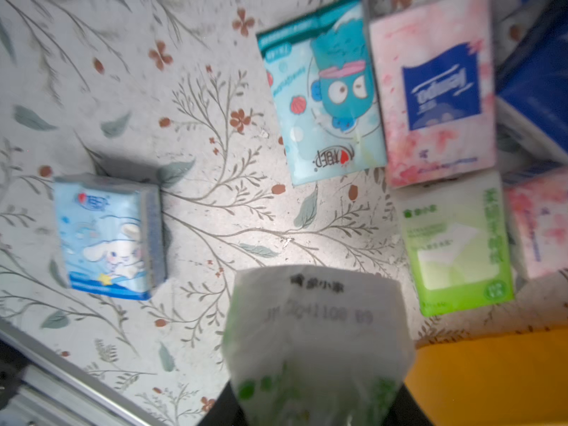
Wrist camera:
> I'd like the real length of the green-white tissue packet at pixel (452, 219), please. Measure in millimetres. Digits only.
73
